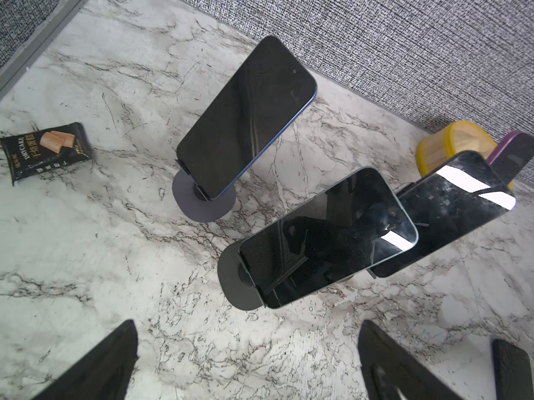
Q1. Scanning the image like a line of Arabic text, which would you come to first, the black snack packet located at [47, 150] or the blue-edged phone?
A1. The blue-edged phone

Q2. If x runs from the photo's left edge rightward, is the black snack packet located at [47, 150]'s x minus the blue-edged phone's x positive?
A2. No

